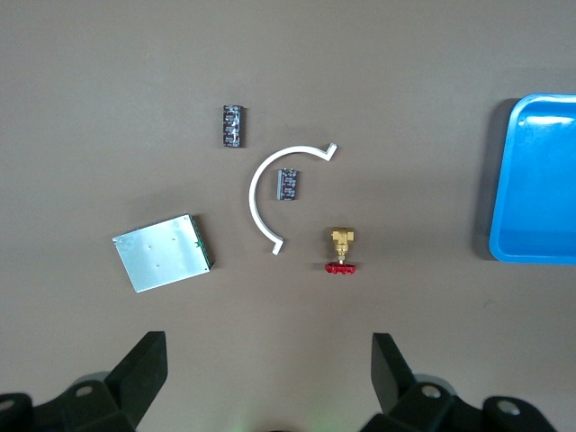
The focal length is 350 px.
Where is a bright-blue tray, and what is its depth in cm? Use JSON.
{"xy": [535, 211], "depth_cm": 57.6}
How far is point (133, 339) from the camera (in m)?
0.627
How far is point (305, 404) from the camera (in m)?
0.659
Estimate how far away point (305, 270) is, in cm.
60.0
